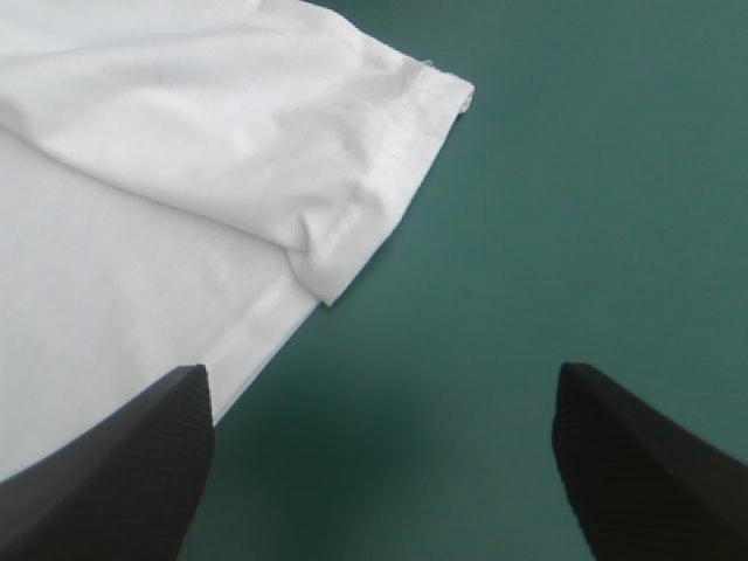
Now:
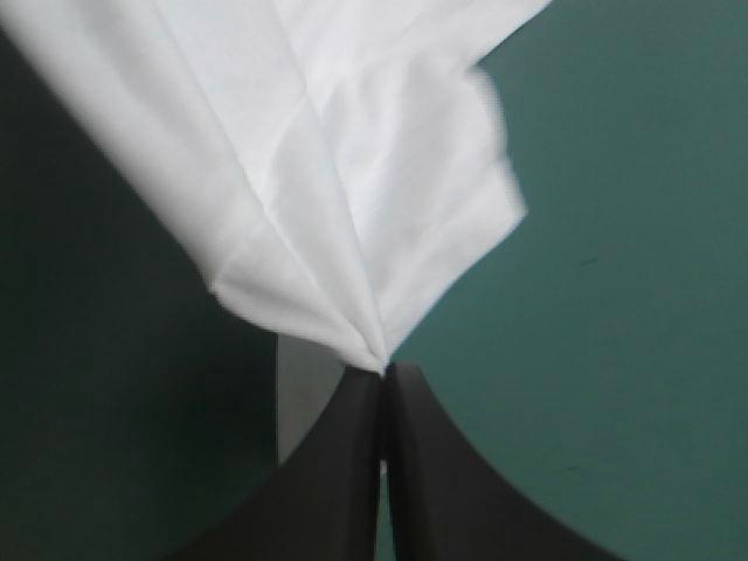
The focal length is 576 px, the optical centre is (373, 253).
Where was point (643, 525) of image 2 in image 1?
out of view
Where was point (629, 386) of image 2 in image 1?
out of view
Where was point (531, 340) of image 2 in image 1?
out of view
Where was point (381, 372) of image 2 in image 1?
on the gripper
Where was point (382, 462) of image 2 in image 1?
on the gripper
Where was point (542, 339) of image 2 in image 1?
out of view
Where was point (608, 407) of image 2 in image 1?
out of view
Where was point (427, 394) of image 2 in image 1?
on the gripper
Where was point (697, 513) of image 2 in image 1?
out of view
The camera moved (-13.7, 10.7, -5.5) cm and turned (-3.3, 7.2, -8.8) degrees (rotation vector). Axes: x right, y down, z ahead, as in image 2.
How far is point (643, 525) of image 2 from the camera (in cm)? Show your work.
Match in image 1: out of view, so can't triangulate
Depth ≈ 28.2 cm
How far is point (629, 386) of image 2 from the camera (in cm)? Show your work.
Match in image 1: out of view, so can't triangulate
Depth ≈ 28.6 cm
